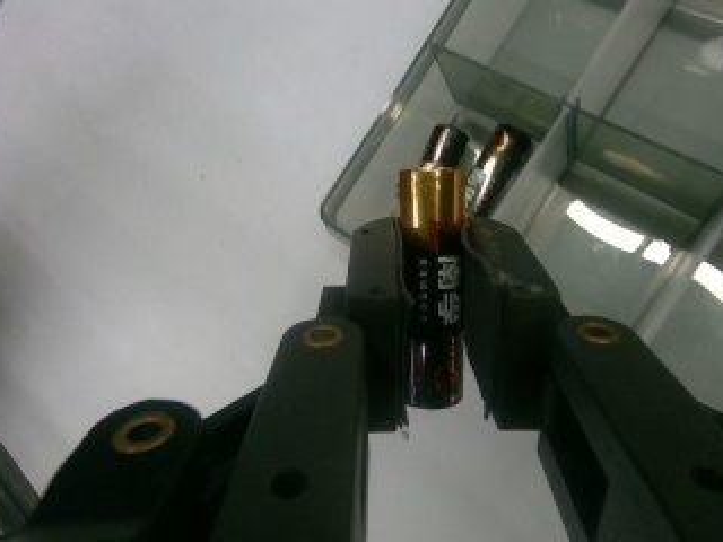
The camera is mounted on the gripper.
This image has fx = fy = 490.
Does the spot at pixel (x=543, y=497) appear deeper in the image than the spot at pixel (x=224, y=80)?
no
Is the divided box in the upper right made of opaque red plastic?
No, the divided box is made of transparent plastic with a greyish-green tint.
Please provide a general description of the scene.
A dark two-fingered gripper is holding a black battery with a gold-coloured end above a pale surface. Behind it is a transparent plastic box divided into compartments, one of which contains further batteries.
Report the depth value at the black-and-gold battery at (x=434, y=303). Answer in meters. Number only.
0.090
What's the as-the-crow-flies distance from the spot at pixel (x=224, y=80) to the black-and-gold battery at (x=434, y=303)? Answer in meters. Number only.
0.189
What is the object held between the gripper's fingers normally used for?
Powering small electronic devices.
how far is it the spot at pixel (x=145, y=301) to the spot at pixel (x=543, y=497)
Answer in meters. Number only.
0.184
